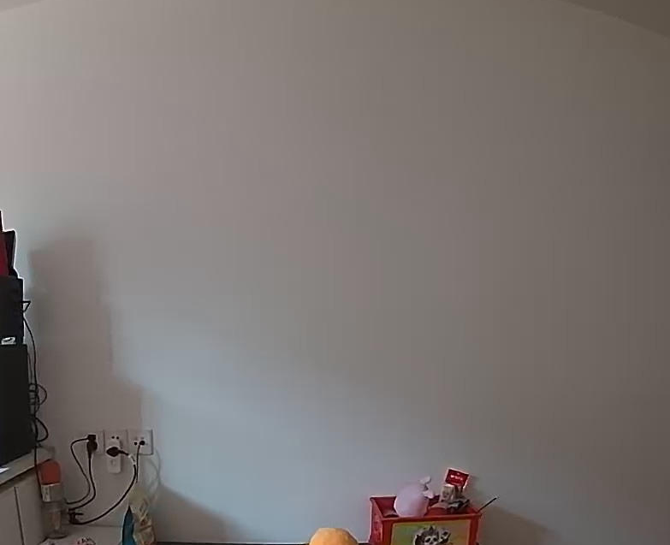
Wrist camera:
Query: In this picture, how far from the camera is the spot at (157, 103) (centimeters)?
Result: 180.9
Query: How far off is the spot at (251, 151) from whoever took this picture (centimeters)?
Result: 181.0
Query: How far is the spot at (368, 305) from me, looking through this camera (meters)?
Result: 1.760
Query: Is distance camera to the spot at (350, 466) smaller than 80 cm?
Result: No
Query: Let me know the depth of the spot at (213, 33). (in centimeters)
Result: 188.2
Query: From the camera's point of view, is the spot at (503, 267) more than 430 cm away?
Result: No
